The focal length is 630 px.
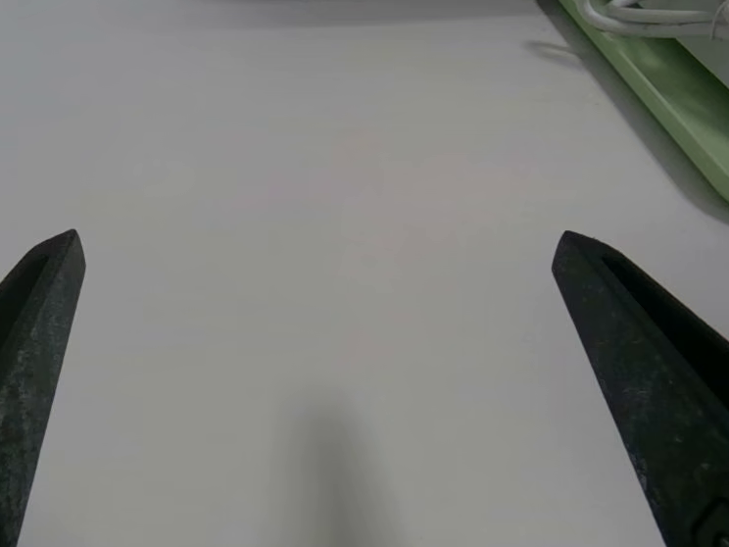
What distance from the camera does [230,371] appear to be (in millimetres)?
215

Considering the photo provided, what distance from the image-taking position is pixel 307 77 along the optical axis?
1.159 feet

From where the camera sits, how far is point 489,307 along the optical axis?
243mm

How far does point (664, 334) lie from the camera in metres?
0.10

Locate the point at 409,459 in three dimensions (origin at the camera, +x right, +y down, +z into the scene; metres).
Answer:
(0.013, 0.057, 0.199)

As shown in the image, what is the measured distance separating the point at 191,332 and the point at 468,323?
101mm

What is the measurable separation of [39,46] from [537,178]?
307mm

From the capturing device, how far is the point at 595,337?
0.11m

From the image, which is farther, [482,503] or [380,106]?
[380,106]

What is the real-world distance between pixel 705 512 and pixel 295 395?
141 millimetres

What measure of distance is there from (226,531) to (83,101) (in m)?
0.25

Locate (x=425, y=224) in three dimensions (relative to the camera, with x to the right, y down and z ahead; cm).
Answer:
(2.4, -2.0, 27.2)

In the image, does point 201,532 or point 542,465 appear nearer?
point 201,532

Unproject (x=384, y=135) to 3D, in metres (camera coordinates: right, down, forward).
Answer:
(0.009, -0.068, 0.316)

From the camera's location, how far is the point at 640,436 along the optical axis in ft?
0.33

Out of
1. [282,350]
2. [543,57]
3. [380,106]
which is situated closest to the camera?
[282,350]

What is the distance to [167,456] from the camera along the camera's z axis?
0.19 m

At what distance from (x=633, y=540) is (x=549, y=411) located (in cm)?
4.2

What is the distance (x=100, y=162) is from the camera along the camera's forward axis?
291 millimetres

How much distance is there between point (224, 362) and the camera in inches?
8.56

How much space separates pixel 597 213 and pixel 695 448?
209mm

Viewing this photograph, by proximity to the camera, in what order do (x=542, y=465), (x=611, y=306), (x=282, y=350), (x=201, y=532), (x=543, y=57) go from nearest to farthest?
(x=611, y=306)
(x=201, y=532)
(x=542, y=465)
(x=282, y=350)
(x=543, y=57)

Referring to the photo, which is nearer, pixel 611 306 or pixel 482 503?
pixel 611 306
